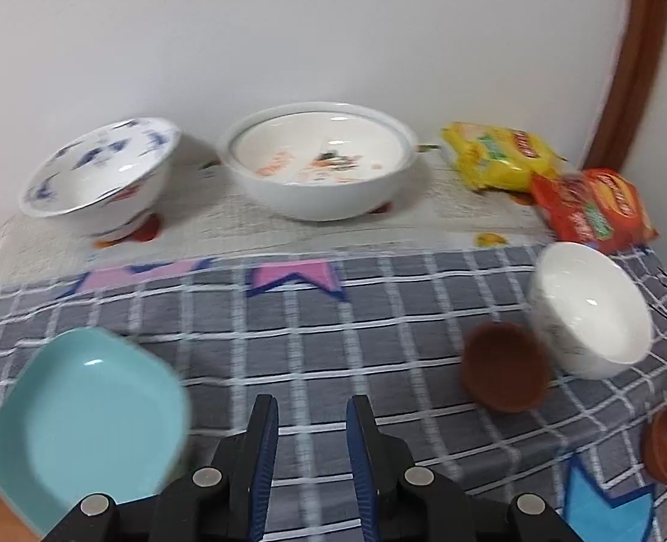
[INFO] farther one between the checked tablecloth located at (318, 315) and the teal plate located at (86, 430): the checked tablecloth
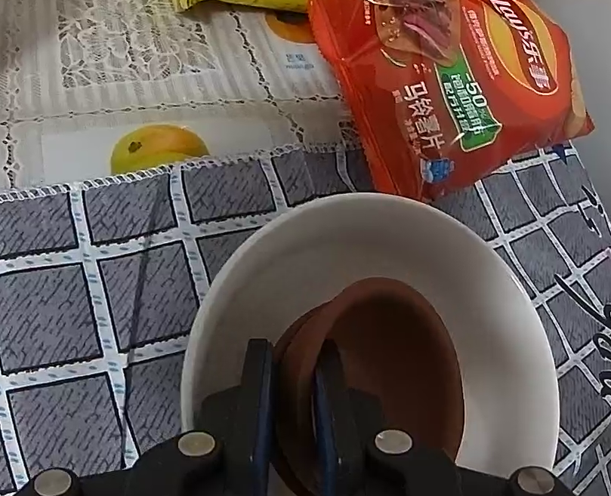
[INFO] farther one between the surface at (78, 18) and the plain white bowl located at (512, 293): the surface at (78, 18)
